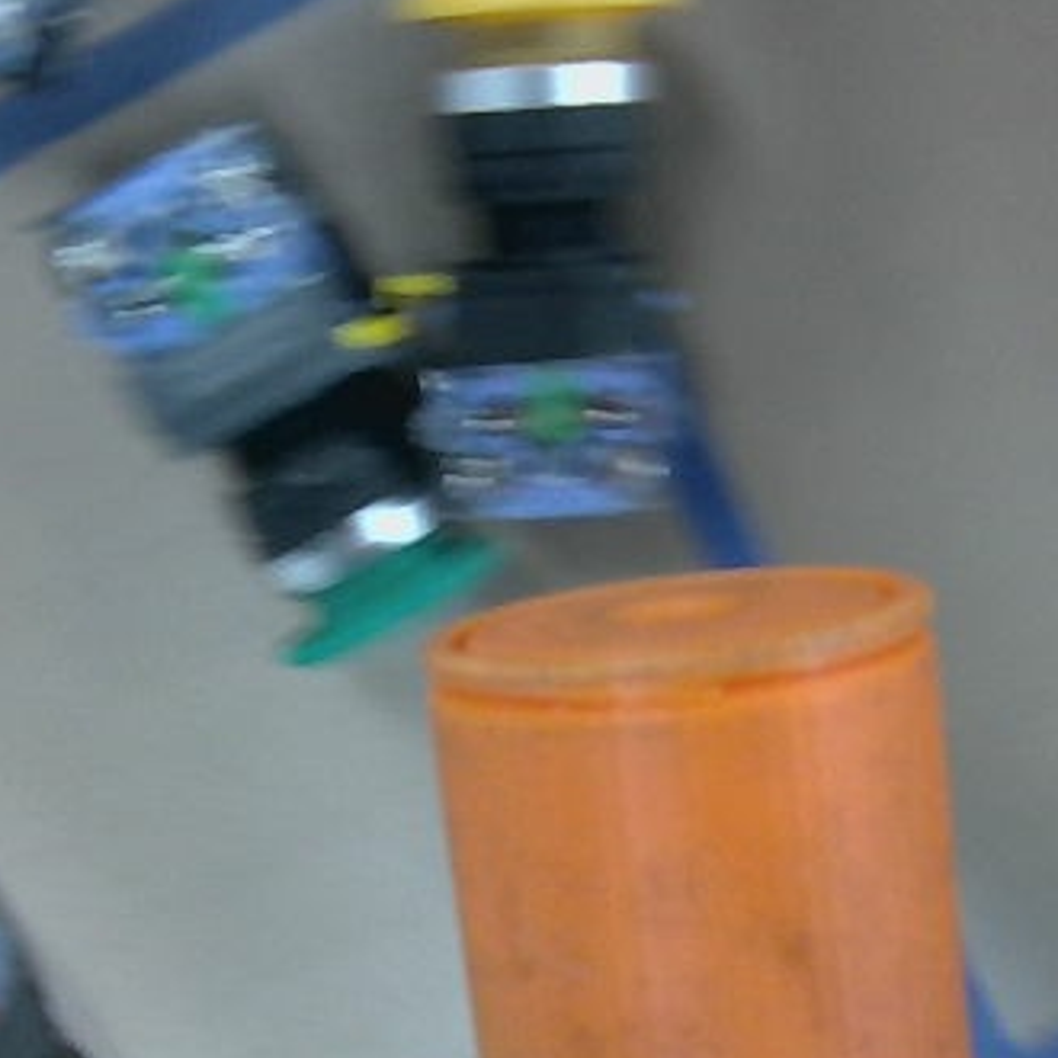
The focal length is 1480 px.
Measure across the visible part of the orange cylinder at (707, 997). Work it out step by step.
Physical size ≈ 4.3 cm
Edge pixels: (476, 1017), (958, 976)
Apparent size = √((958 - 476)² + (1017 - 976)²) = 484 px
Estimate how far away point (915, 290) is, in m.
0.268
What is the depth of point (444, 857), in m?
0.292
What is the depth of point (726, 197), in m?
0.261
